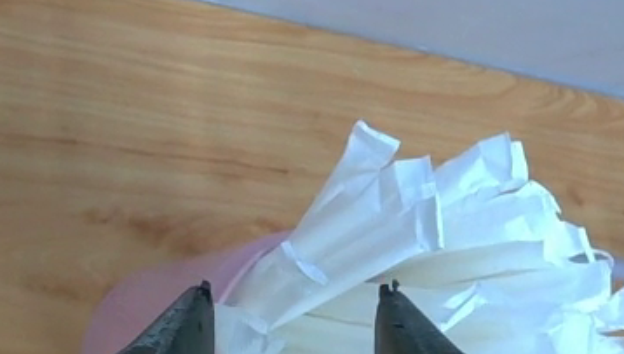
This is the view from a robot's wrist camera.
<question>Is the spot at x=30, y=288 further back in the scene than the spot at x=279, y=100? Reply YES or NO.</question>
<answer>NO</answer>
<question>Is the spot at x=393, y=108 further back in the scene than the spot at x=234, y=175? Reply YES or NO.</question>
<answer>YES</answer>
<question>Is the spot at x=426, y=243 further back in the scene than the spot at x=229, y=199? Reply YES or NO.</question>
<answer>NO</answer>
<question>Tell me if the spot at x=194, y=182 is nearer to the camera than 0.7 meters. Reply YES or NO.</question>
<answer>YES</answer>
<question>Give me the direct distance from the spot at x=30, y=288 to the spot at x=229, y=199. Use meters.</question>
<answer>0.119 meters</answer>
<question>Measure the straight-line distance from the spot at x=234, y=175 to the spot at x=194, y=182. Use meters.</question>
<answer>0.025 meters</answer>
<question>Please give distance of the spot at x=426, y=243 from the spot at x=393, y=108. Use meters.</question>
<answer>0.309 meters</answer>
